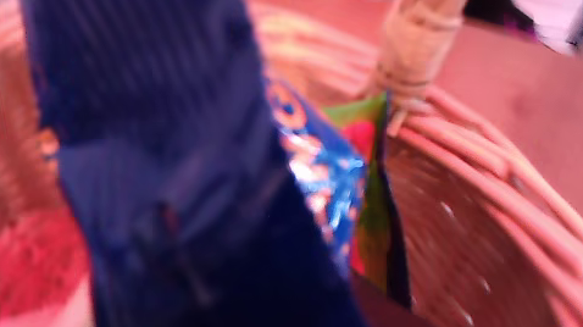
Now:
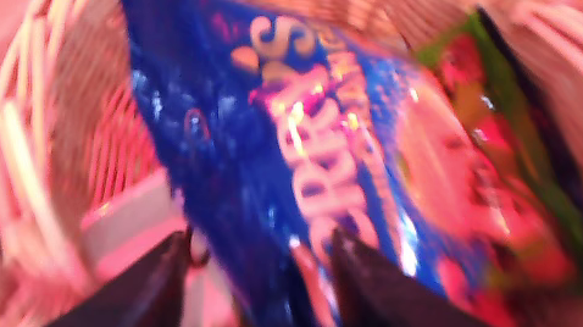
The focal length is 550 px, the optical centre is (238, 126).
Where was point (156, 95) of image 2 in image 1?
moved
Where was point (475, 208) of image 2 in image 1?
out of view
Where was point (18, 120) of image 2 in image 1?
out of view
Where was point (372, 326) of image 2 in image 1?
on the gripper
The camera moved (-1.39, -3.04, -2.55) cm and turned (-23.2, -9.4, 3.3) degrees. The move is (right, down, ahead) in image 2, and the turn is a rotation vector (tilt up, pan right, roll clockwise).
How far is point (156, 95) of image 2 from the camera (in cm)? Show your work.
Match in image 1: it moved, so can't triangulate
Depth ≈ 13.3 cm
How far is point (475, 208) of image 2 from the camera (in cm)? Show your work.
Match in image 1: out of view, so can't triangulate
Depth ≈ 15.4 cm
